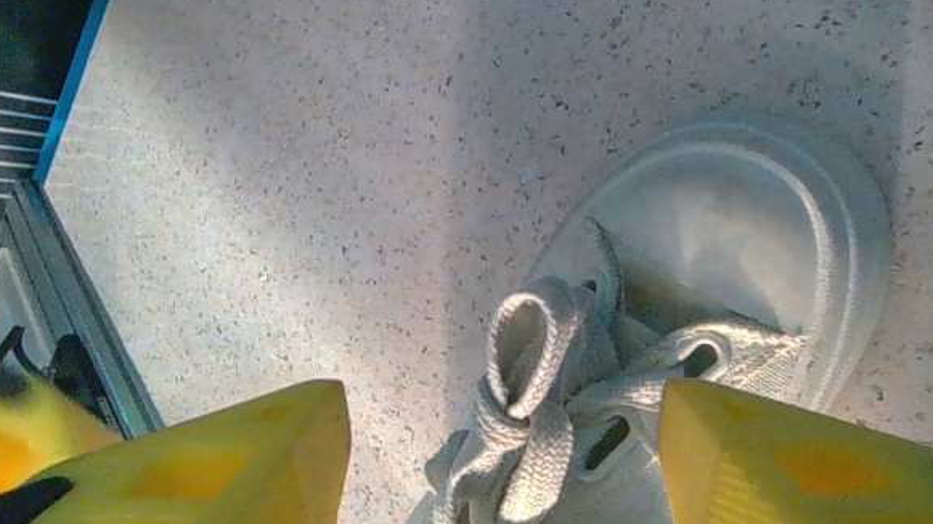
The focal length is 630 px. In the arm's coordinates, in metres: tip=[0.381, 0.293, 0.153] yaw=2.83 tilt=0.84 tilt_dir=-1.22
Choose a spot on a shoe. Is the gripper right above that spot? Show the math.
Shoe: pixel (728, 257)
Going straight down, the gripper lands at: (693, 354)
Offset right in the image ≈ 0.010 m
Offset up in the image ≈ 0.025 m
Image right, in the arm's axes = (cos(yaw), sin(yaw)) = (cos(2.83), sin(2.83)) = (-0.952, 0.307)
Image up, in the arm's axes = (-sin(yaw), cos(yaw)) = (-0.307, -0.952)
Move = offset right · image right + offset up · image up = 0.010 · (-0.952, 0.307) + 0.025 · (-0.307, -0.952) = (-0.017, -0.021) m
New position = tip + move = (0.381, 0.293) + (-0.017, -0.021) = (0.364, 0.272) m
Length of the move = √((-0.017)² + (-0.021)²) = 0.027 m
Lined up (within 0.02 m)? 0.027 ≥ 0.02, so no
